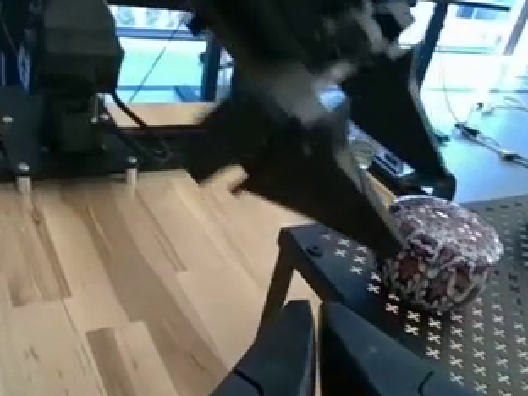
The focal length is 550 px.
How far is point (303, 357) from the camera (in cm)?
7.9
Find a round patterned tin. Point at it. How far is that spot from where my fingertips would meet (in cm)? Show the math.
Where the fingertips would meet: at (326, 322), depth ~ 10.9 cm
Round patterned tin: at (435, 275), depth ~ 27.0 cm
Forward = object depth - fingertip depth = 27.0 - 10.9 = 16.1 cm
Right of the fingertips ~ 7.0 cm
Down from the fingertips ~ 0.4 cm
Straight-line distance = sqrt(forward**2 + right**2 + down**2) = sqrt(16.1**2 + 7.0**2 + 0.4**2) = 17.6 cm
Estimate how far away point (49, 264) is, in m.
0.453
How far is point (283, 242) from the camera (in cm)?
31.8
